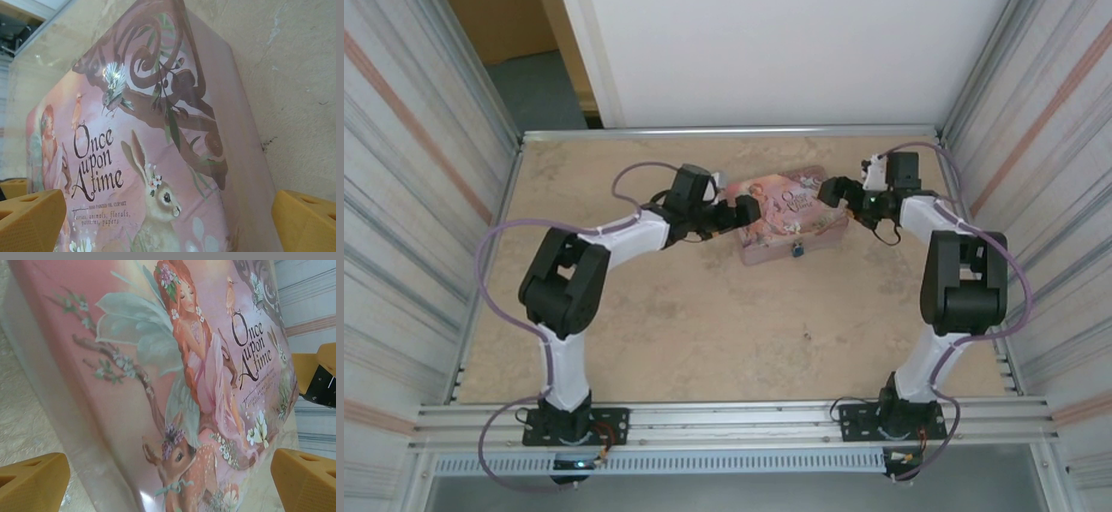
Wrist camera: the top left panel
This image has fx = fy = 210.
Aligning the claw with the lid at (157, 131) in the gripper frame takes 6 mm left and 21 mm up.
The forward offset of the lid at (157, 131) from the gripper's fingertips along the approach axis is 27 mm.
